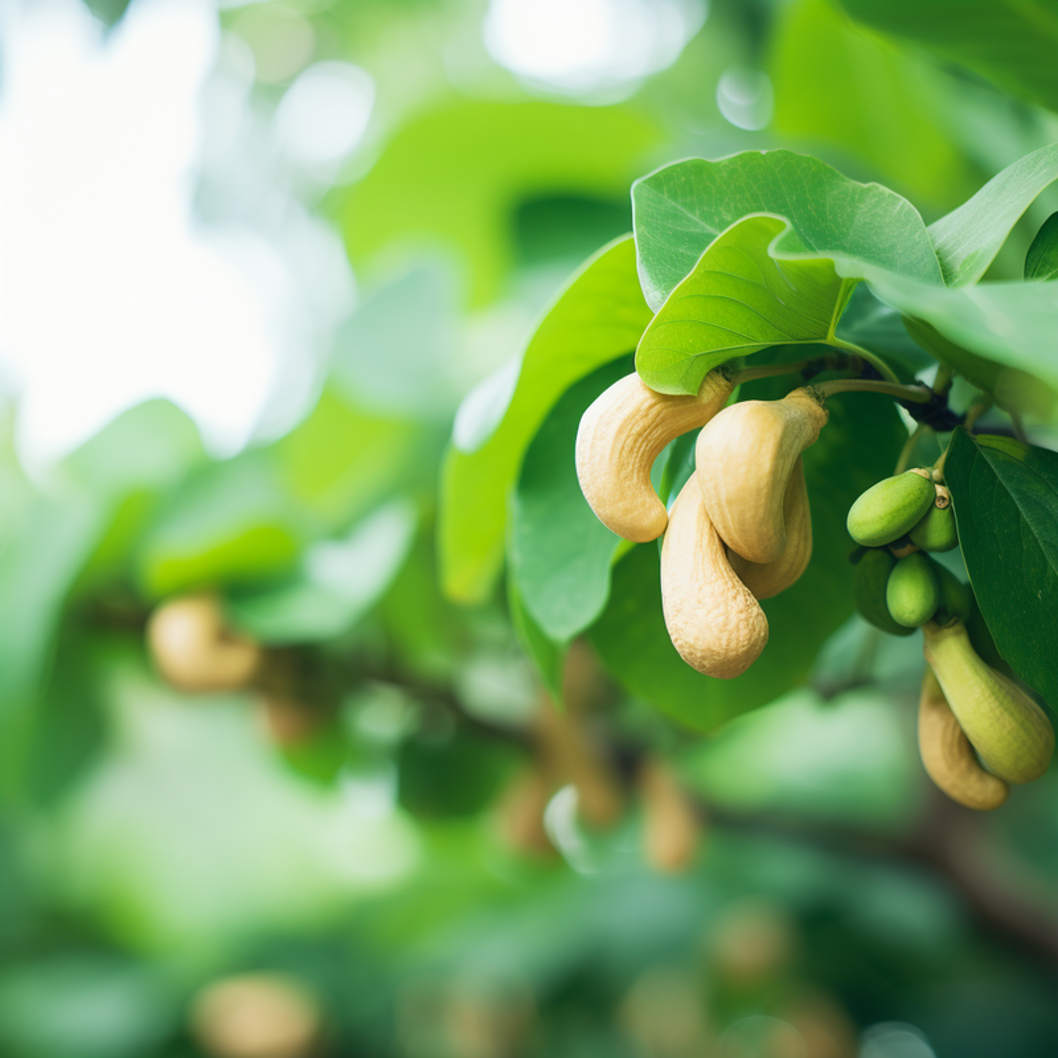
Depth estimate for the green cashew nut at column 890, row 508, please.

349 mm

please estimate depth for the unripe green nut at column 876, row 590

374 mm

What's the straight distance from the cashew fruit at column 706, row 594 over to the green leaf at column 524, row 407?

125 mm

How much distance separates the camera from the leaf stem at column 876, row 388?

369 mm

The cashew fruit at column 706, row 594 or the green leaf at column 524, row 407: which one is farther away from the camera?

the green leaf

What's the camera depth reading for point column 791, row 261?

327 mm

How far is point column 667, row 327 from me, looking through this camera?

339 mm

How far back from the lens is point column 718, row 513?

332 mm

